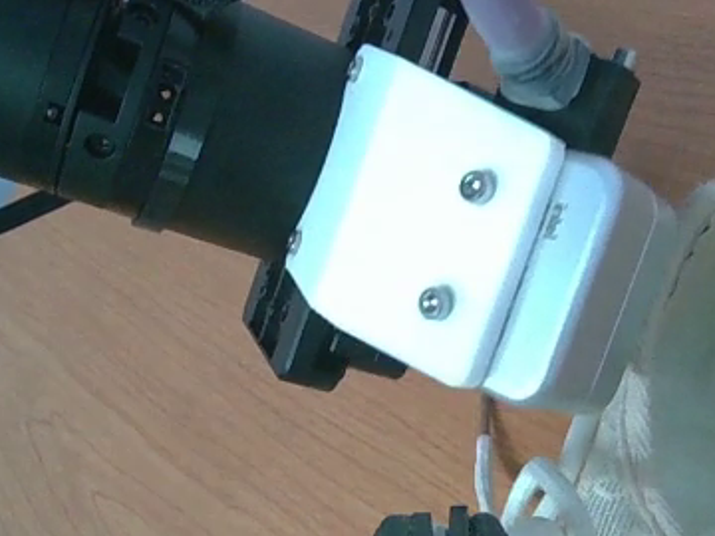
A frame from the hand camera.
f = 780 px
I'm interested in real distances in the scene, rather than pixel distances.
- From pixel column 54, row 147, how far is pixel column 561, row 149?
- 3.7 in
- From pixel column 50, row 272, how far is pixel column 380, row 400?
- 11.3 in
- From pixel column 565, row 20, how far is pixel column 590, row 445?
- 7.9 in
